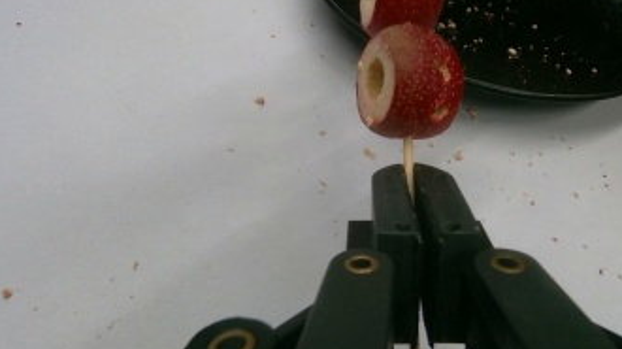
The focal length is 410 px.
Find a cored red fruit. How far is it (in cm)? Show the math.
Position in the image: (411, 83)
Opposite edges: (409, 23), (409, 136)
Apparent span = 136 - 23 = 113 px
True span ≈ 2.4 cm
Distance = focal length × true span / apparent span = 410 × 2.4 / 113 = 8.7 cm
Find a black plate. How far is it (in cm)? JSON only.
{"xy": [555, 25], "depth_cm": 23.3}
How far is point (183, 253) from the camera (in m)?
0.135
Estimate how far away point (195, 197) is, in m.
0.148
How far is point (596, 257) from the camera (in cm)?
15.4
